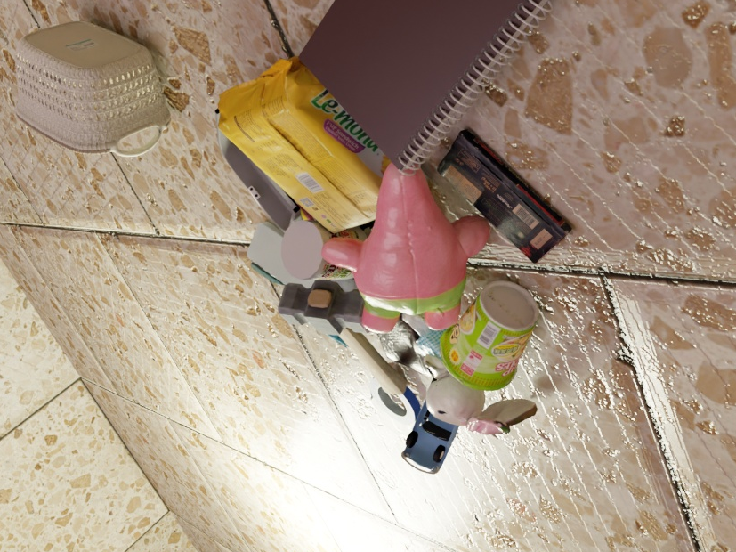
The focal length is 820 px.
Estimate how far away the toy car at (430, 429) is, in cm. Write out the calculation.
Endpoints: (411, 390), (411, 465)
Physical size: about 10.4 cm
Apparent size = 465 - 390 = 75 px
Depth = focal length * physical size / apparent size = 820 * 10.4 / 75 = 113.7 cm
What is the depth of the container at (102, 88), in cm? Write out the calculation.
Endpoints: (15, 99), (167, 99)
Physical size: about 23.3 cm
Apparent size = 167 - 15 = 152 px
Depth = focal length * physical size / apparent size = 820 * 23.3 / 152 = 125.7 cm
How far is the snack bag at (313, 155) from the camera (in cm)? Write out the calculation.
Endpoints: (238, 84), (374, 220)
Physical size: about 22.1 cm
Apparent size = sqrt((374 - 238)^2 + (220 - 84)^2) = 192 px
Depth = focal length * physical size / apparent size = 820 * 22.1 / 192 = 94.4 cm
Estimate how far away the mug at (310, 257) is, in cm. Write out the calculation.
Endpoints: (287, 271), (349, 271)
Physical size: about 8.2 cm
Apparent size = 349 - 287 = 62 px
Depth = focal length * physical size / apparent size = 820 * 8.2 / 62 = 108.5 cm
